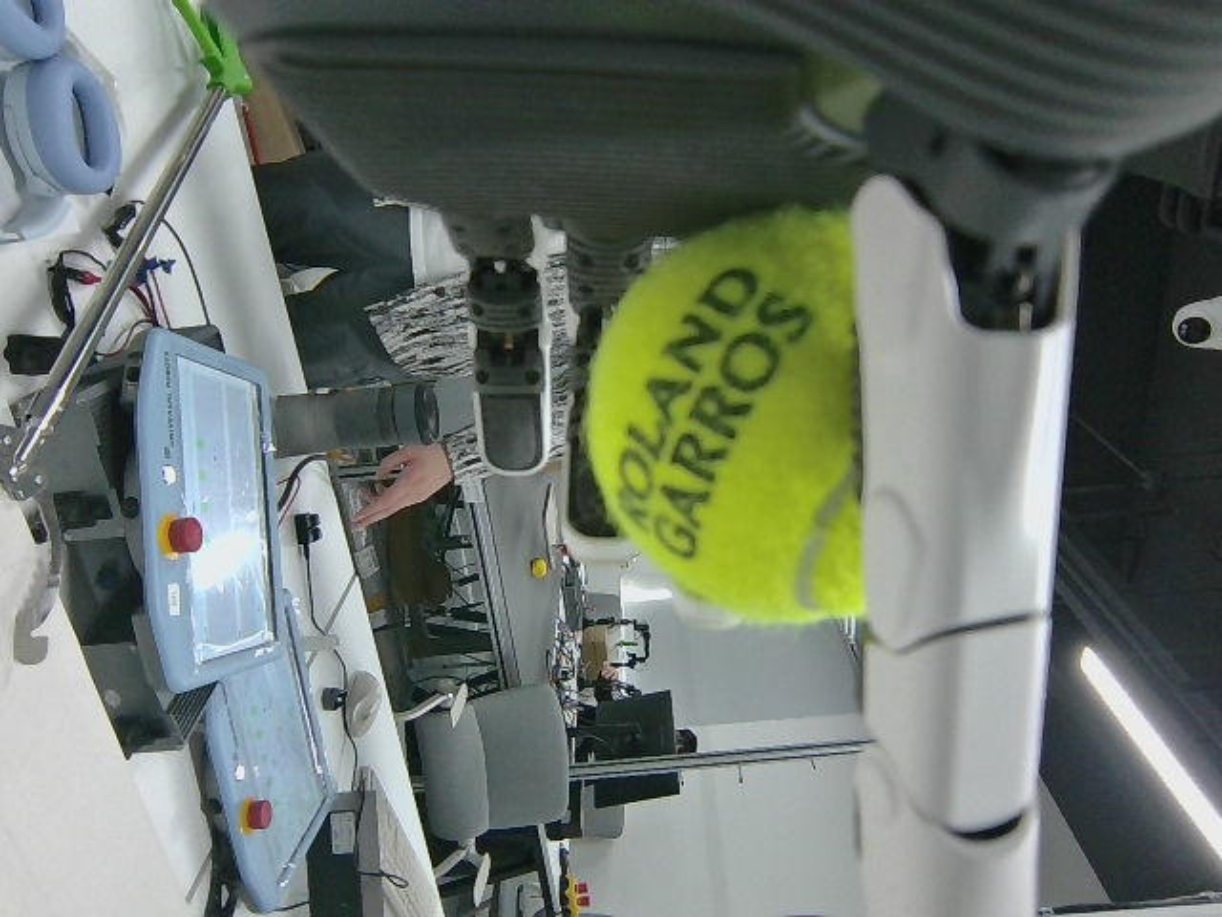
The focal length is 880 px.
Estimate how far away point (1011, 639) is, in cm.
7.6
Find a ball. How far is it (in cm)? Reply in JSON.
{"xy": [722, 425], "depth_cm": 9.5}
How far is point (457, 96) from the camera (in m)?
0.079
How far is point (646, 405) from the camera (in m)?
0.100
